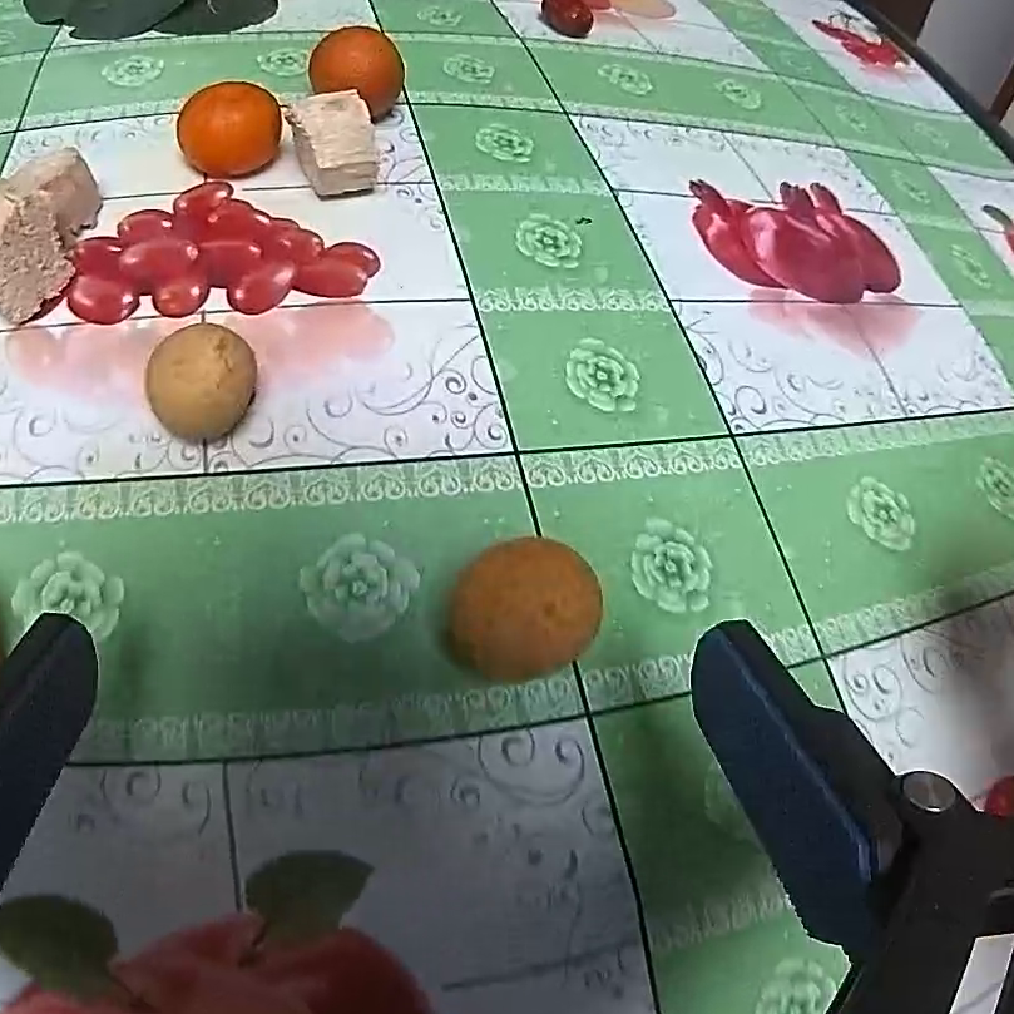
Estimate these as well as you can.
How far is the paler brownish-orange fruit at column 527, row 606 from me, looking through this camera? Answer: Approx. 127 millimetres.
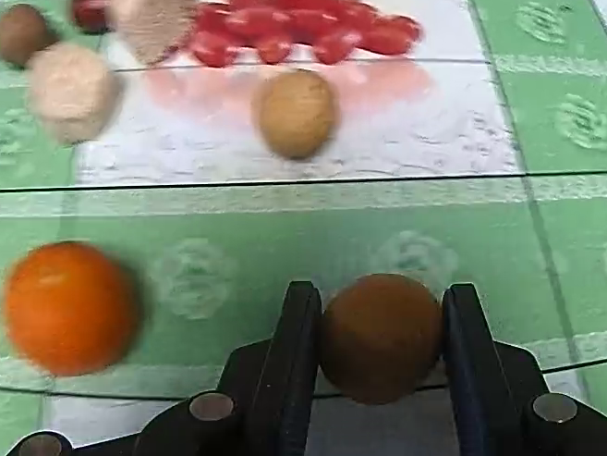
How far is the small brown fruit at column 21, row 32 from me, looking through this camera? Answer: Approx. 163 millimetres.
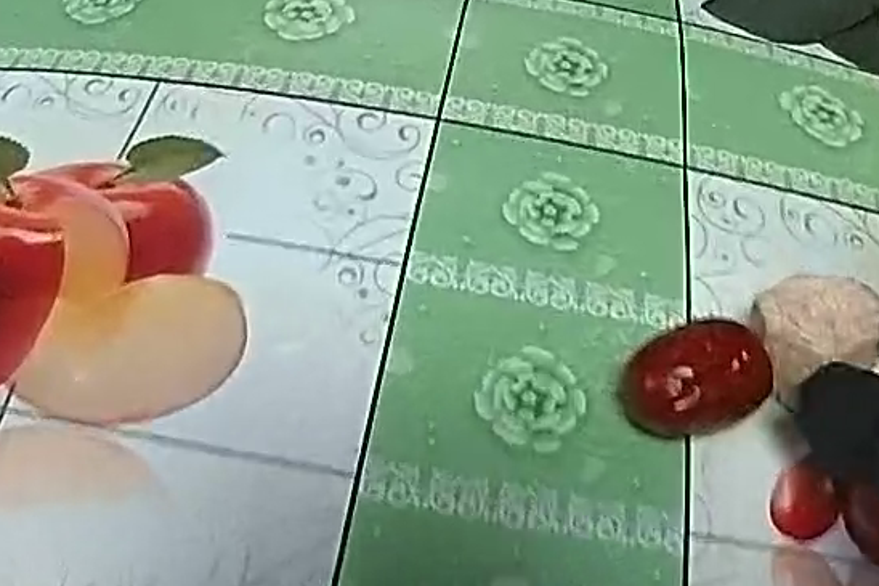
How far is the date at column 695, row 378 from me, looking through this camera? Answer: Approx. 171 millimetres.
